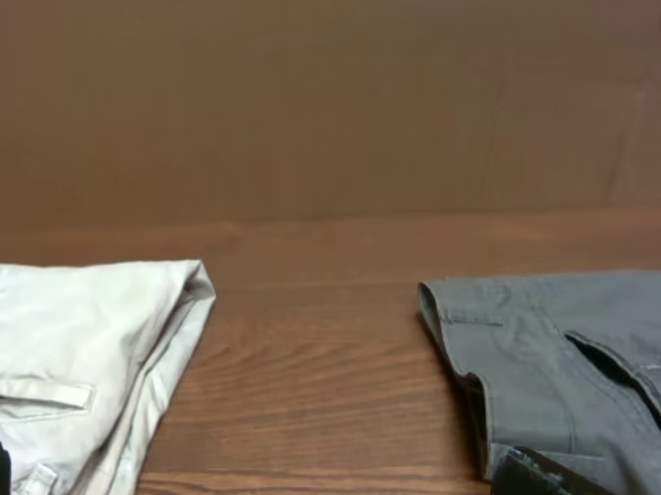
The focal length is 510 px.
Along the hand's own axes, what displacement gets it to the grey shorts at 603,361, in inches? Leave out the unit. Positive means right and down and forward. (8.5, 4.3, 7.6)
